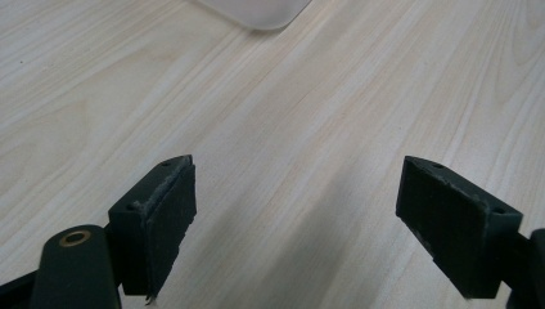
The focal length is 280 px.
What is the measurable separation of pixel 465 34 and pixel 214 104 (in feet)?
0.58

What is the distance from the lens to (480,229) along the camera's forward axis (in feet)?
0.21

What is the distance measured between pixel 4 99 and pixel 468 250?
0.681ft

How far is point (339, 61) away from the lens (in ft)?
0.56

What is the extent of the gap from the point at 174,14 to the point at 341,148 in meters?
0.13

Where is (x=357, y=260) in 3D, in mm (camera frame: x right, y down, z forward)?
(38, 47, 123)

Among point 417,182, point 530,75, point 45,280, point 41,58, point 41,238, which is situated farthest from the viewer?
point 530,75

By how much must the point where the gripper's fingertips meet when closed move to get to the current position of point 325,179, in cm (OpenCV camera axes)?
(1.7, 0.5, 2.4)

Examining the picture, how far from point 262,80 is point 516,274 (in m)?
0.13

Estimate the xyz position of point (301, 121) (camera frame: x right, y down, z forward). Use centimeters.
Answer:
(1.5, -1.8, 15.1)

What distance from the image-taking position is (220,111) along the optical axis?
15.0cm

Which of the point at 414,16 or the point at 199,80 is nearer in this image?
the point at 199,80

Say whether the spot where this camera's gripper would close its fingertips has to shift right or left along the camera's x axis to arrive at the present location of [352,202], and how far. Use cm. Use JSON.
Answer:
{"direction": "right", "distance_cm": 2.9}

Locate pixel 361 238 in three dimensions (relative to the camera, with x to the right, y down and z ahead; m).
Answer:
(0.041, 0.038, 0.127)

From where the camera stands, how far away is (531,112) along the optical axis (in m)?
0.16

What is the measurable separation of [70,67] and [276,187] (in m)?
0.13

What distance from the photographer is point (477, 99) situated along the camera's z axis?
16.6cm

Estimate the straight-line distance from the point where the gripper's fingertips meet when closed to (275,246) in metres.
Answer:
0.04

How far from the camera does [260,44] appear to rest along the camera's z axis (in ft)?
0.56

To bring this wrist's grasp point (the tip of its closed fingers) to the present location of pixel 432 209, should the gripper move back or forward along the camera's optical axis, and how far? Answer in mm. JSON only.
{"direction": "back", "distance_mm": 33}

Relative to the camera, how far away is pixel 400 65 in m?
0.17

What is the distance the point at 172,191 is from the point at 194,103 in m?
0.08

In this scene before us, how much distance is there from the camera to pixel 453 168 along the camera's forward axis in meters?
0.14

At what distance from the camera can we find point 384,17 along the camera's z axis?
190 millimetres

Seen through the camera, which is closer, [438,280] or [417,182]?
[417,182]

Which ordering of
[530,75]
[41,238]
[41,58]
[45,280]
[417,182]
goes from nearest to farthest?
[45,280] → [417,182] → [41,238] → [41,58] → [530,75]
